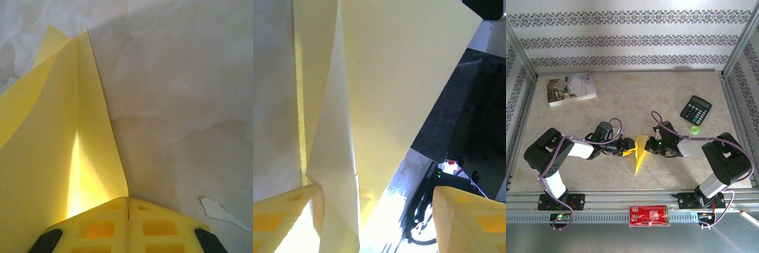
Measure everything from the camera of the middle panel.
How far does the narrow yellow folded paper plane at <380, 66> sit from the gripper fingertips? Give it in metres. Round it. 0.05
